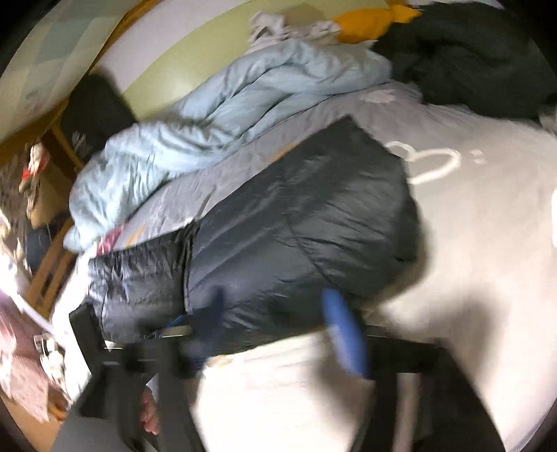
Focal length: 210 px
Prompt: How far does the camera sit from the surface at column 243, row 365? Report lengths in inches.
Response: 7.2 in

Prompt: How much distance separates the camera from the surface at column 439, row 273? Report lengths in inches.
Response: 5.7 in

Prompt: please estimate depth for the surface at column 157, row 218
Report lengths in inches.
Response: 23.4 in

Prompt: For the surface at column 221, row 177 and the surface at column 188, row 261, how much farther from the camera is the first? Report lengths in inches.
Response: 10.2 in

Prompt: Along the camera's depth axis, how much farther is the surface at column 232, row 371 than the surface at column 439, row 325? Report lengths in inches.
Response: 2.4 in

